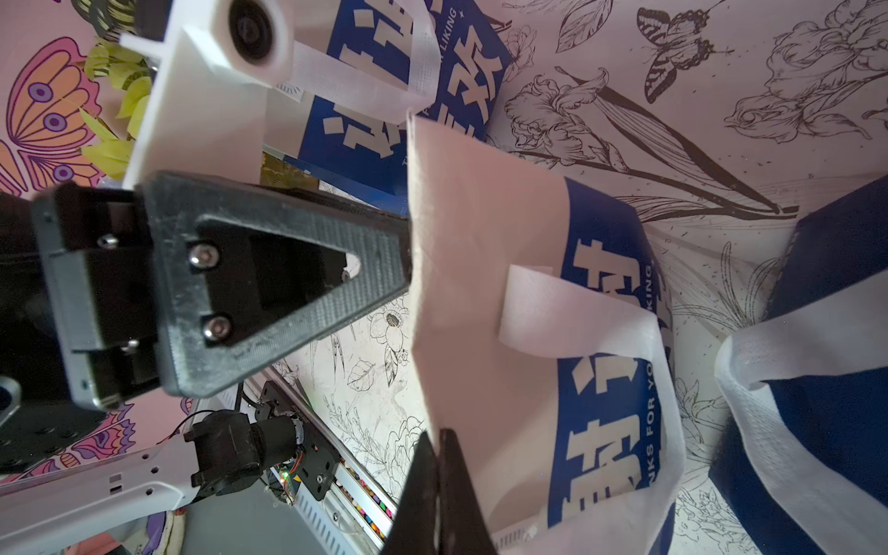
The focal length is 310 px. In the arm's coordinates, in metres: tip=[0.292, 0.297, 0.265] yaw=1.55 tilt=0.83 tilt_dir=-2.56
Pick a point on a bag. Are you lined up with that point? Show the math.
Bag: pixel (569, 463)
Spot straight below the gripper: (572, 373)
Offset right in the picture: about 0.023 m
Offset up in the picture: about -0.021 m
Picture right, in the arm's axes = (cos(yaw), sin(yaw)) = (cos(1.55), sin(1.55)) = (0.021, 1.000)
Picture up, in the arm's axes = (-sin(yaw), cos(yaw)) = (-1.000, 0.021)
Move = offset right * picture right + offset up * picture up = 0.023 * (0.021, 1.000) + (-0.021) * (-1.000, 0.021) = (0.021, 0.023) m
New position = tip + move = (0.292, 0.297) + (0.021, 0.023) = (0.313, 0.320) m
Distance to move = sqrt(0.021^2 + 0.023^2) = 0.031 m
Lined up (within 0.02 m)? 0.031 >= 0.02, so no
